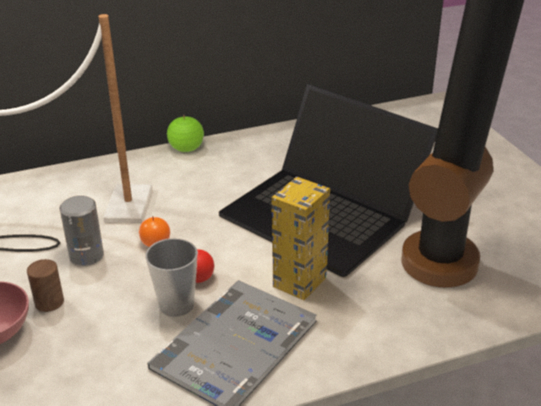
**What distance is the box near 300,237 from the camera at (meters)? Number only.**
1.30

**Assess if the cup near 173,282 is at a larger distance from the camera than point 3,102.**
Nope

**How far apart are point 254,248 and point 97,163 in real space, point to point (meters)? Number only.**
0.48

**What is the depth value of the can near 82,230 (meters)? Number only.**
1.41

